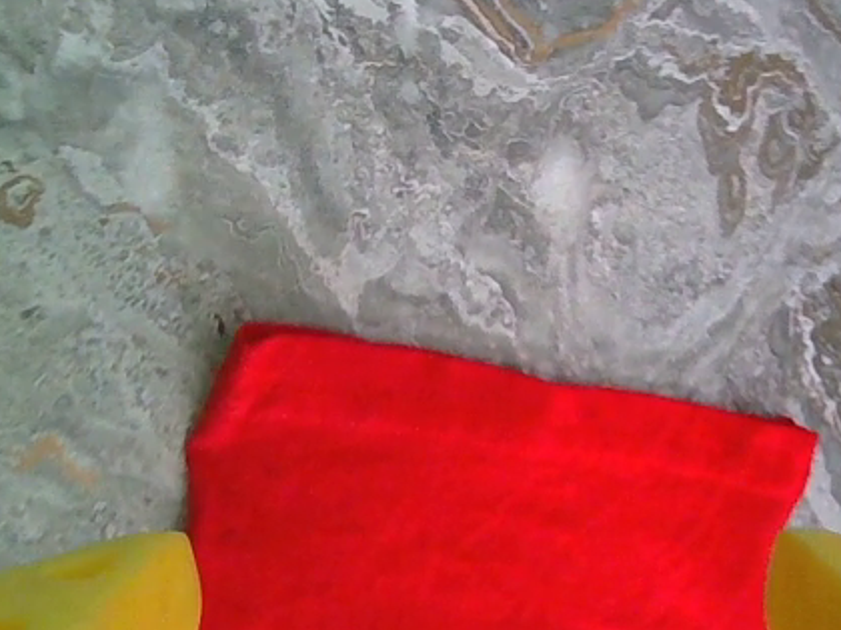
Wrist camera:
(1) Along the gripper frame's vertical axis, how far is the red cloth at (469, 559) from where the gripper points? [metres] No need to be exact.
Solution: 0.07 down
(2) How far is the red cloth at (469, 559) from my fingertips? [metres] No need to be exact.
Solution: 0.10
